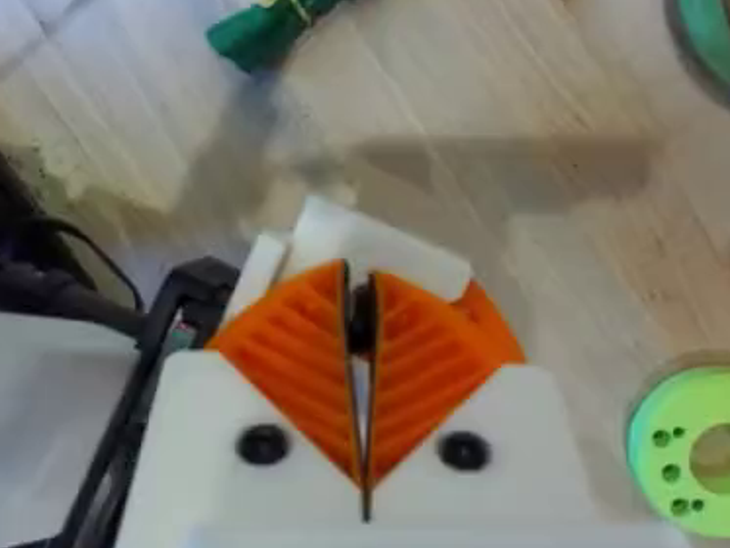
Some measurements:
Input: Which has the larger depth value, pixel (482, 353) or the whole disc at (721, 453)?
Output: whole disc at (721, 453)
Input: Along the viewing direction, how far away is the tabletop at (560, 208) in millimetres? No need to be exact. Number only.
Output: 372
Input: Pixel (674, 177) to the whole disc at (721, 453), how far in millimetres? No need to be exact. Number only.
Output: 150
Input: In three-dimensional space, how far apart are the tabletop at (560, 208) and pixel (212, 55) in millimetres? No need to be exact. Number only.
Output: 198
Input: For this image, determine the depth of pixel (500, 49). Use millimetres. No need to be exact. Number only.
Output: 361
